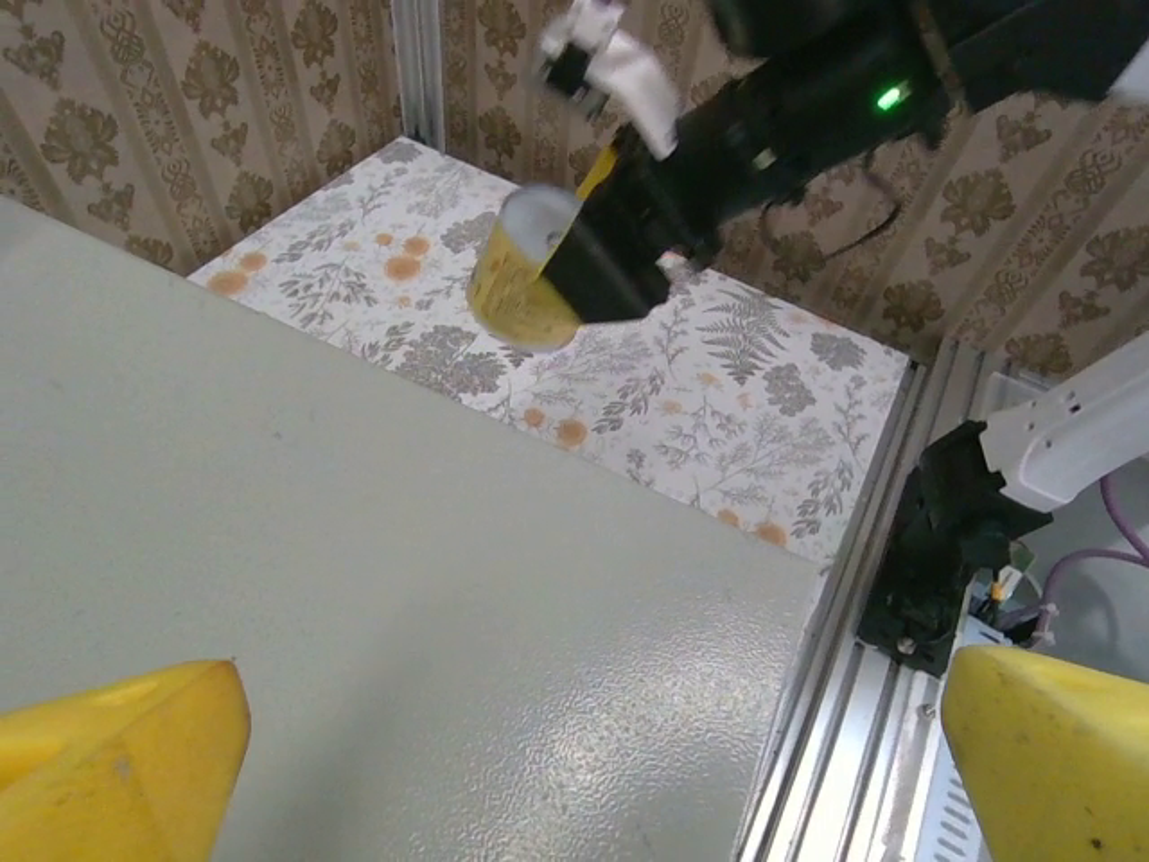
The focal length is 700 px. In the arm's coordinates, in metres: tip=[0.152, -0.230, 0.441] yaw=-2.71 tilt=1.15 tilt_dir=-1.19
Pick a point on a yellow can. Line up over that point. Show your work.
Yellow can: at (516, 304)
Where the gripper would land: (557, 814)
Error right in the image ≈ -0.023 m
Error up in the image ≈ 0.273 m
Image right, in the arm's axes = (cos(yaw), sin(yaw)) = (cos(-2.71), sin(-2.71)) = (-0.908, -0.418)
Image up, in the arm's axes = (-sin(yaw), cos(yaw)) = (0.418, -0.908)
Move = error right × image right + error up × image up = -0.023 × (-0.908, -0.418) + 0.273 × (0.418, -0.908) = (0.135, -0.238) m
New position = tip + move = (0.152, -0.230) + (0.135, -0.238) = (0.287, -0.468) m
Length of the move = √(0.135² + (-0.238)²) = 0.274 m
Lined up before moving (within 0.02 m)? 0.274 ≥ 0.02, so no
